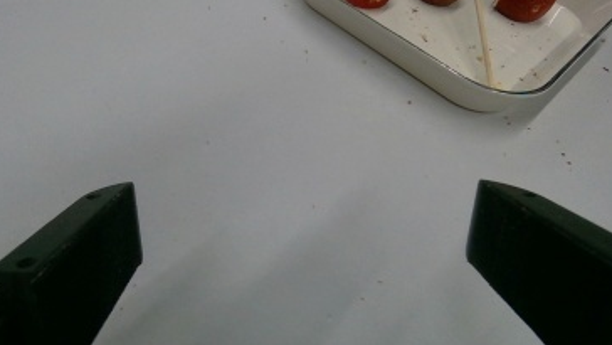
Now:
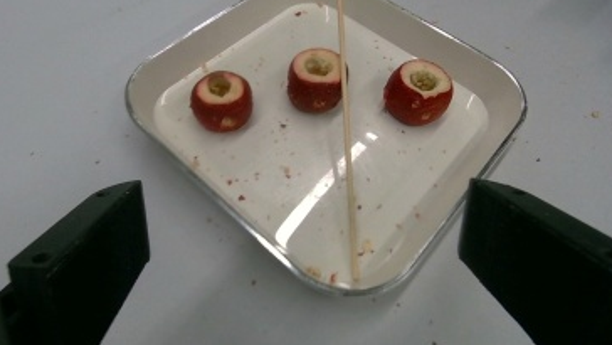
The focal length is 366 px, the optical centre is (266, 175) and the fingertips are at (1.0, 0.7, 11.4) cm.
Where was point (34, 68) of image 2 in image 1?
out of view
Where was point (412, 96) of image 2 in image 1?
out of view
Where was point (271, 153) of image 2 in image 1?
[409, 26]
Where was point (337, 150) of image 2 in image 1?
[462, 29]
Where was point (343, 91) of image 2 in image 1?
out of view
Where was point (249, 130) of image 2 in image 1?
[388, 10]
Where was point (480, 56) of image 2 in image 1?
out of view
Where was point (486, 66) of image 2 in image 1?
out of view
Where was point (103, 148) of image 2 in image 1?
[267, 10]
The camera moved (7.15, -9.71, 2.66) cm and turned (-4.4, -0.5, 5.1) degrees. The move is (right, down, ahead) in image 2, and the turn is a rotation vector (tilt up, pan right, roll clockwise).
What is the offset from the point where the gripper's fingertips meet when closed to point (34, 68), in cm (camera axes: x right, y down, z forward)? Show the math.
In image 1: out of view, so can't triangulate
Depth ≈ 19.9 cm
Right of the camera = (x - centre x) × depth / focal length = (34 - 266) × 19.9 / 366 = -12.6 cm
Down from the camera = (y - centre y) × depth / focal length = (68 - 175) × 19.9 / 366 = -5.8 cm
From the fingertips = (right, down, depth) - fingertips = (-12.6, -5.8, 19.9) - (1.0, 0.7, 11.4) = (-13.6, -6.5, 8.5) cm
If I closed now, would that point be between the fingertips? no
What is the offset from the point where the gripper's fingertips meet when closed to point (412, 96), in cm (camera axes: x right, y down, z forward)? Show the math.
In image 1: out of view, so can't triangulate
Depth ≈ 16.7 cm
Right of the camera = (x - centre x) × depth / focal length = (412 - 266) × 16.7 / 366 = 6.7 cm
Down from the camera = (y - centre y) × depth / focal length = (96 - 175) × 16.7 / 366 = -3.6 cm
From the fingertips = (right, down, depth) - fingertips = (6.7, -3.6, 16.7) - (1.0, 0.7, 11.4) = (5.7, -4.3, 5.3) cm
If I closed now, would that point be between the fingertips? no
